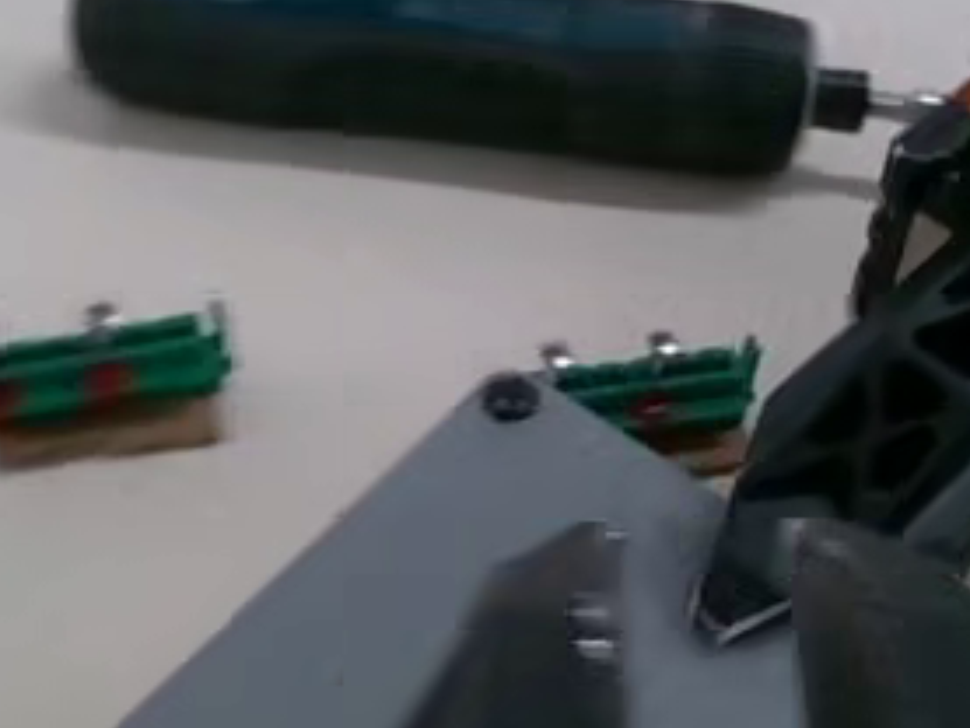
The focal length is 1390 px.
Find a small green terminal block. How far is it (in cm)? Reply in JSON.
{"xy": [120, 390], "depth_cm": 25.1}
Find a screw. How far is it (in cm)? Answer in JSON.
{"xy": [509, 393], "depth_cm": 17.8}
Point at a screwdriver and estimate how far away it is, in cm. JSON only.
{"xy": [243, 40], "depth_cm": 31.9}
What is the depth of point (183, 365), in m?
0.25
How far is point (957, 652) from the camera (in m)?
0.07
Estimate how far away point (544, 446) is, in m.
0.17
